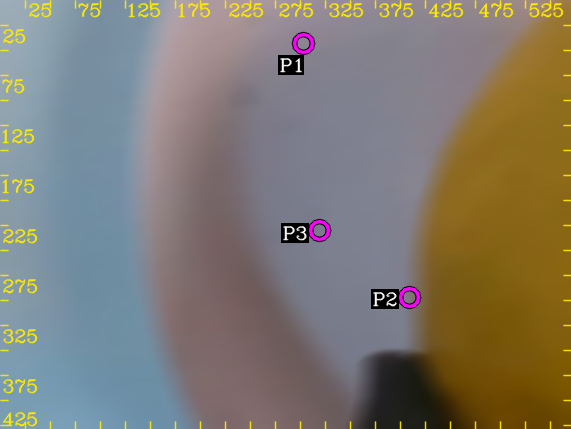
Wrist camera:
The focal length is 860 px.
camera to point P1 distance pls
15.0 centimetres.
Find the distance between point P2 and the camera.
16.1 centimetres.
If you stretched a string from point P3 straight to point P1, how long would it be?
3.4 centimetres.
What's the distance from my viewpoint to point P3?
16.0 centimetres.
